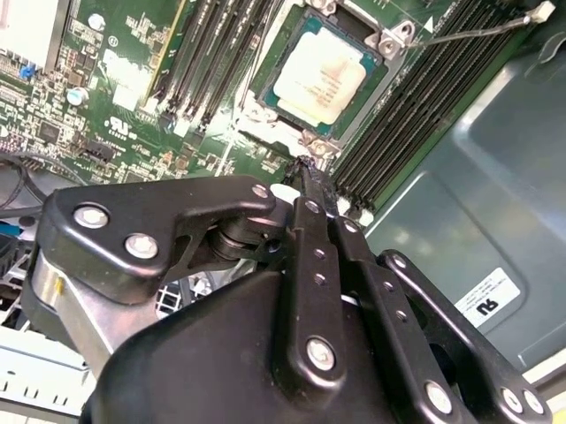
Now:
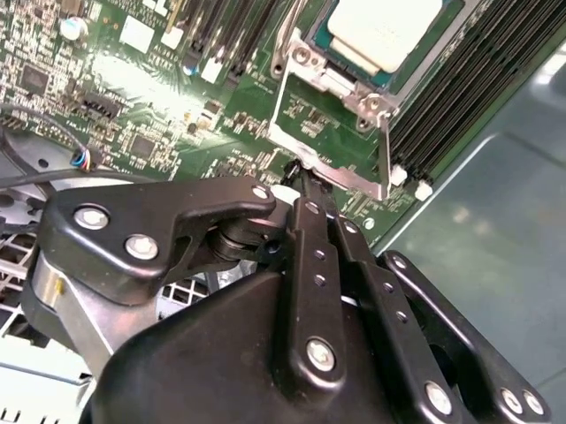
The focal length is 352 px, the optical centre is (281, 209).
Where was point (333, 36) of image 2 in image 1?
[279, 98]
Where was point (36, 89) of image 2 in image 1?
[50, 139]
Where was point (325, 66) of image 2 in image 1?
[276, 119]
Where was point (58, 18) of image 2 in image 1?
[66, 88]
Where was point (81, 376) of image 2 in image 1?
[83, 364]
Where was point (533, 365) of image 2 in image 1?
hidden
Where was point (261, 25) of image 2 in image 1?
[221, 90]
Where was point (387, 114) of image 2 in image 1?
[332, 155]
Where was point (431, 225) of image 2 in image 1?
[374, 247]
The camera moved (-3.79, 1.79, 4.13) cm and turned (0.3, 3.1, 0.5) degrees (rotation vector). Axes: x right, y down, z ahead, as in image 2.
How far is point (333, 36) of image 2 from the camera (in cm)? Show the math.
In image 1: (279, 98)
Lens distortion: small
Corrected for the turn = (279, 98) rotated by (-0.3, -3.1, -0.5) degrees = (259, 100)
Shift in x = 259 - 333 = -74 px
Pixels from centre = 259 - 281 = -22 px
Depth = (focal length * move right - pixels from centre * move ahead) / shift = (352 * (-3.79) - (-22) * 4.13) / (-74) = (-1334.08 - (-90.86)) / (-74) = -1243.22 / (-74) = 16.8 cm
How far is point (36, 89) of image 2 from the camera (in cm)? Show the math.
In image 1: (50, 139)
Lens distortion: small
Corrected for the turn = (50, 139) rotated by (-0.3, -3.1, -0.5) degrees = (21, 140)
Shift in y = 140 - 89 = 51 px
Pixels from centre = 140 - 209 = -69 px
Depth = (focal length * move down - pixels from centre * move ahead) / shift = (352 * 1.79 - (-69) * 4.13) / 51 = (630.08 - (-284.97)) / 51 = 915.05 / 51 = 17.9 cm
